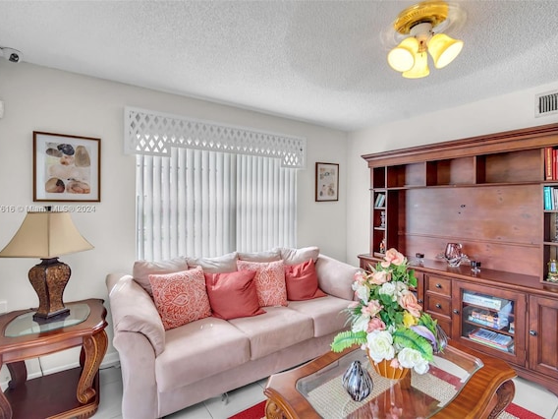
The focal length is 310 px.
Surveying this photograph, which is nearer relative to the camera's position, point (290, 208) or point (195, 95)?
point (195, 95)

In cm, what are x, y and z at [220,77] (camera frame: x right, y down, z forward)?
(-48, -109, 253)

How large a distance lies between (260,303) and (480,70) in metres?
2.61

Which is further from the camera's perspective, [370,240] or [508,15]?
[370,240]

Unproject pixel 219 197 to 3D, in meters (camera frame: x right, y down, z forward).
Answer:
(-0.63, -0.13, 3.25)

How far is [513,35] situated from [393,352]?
198cm

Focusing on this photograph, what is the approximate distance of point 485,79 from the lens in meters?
2.49

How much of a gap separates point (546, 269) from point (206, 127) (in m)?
3.25

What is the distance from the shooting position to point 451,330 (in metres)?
2.77

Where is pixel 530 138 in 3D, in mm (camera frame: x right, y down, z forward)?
(2020, -571, 2419)

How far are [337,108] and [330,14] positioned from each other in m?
1.68

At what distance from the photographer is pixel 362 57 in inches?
84.8

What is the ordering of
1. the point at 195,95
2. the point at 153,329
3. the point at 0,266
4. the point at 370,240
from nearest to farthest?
1. the point at 153,329
2. the point at 0,266
3. the point at 195,95
4. the point at 370,240

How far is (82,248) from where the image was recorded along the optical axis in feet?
6.70

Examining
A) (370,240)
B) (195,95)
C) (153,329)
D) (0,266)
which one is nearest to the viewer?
(153,329)

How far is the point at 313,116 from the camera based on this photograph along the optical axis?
143 inches

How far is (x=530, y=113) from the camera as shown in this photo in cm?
270

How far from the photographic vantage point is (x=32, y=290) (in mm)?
2367

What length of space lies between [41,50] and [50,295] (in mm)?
1661

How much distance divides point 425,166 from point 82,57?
10.4 ft

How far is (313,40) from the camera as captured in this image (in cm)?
194

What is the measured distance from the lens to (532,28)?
5.76 feet

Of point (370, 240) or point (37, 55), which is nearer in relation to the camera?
point (37, 55)
